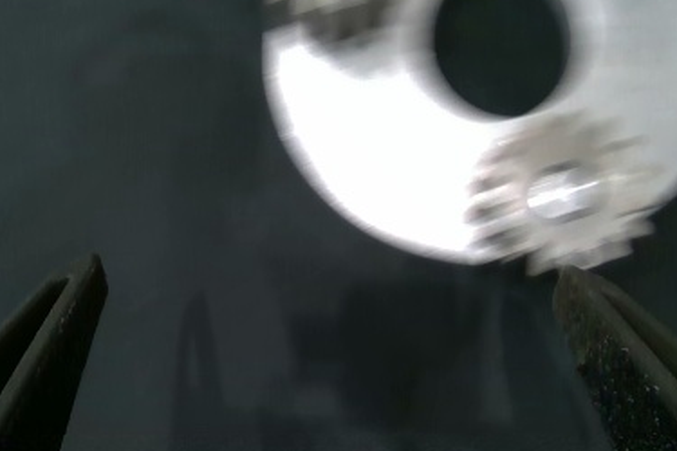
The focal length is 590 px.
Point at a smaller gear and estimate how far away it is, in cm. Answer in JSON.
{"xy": [560, 206], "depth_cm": 17.5}
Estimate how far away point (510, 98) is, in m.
0.185
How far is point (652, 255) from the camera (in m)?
0.182
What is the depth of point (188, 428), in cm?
19.6
